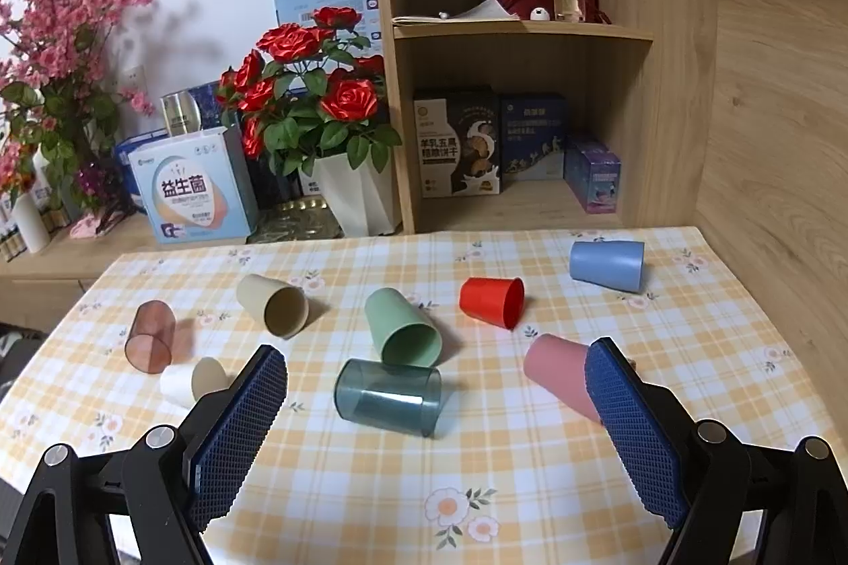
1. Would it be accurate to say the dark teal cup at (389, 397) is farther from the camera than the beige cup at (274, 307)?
no
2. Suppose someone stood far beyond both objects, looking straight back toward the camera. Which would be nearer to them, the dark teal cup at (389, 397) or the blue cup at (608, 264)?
the blue cup
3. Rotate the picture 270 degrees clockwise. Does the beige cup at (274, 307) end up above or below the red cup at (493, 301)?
below
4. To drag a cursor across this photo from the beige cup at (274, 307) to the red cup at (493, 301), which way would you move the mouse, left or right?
right
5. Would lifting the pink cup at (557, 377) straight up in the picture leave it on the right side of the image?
yes
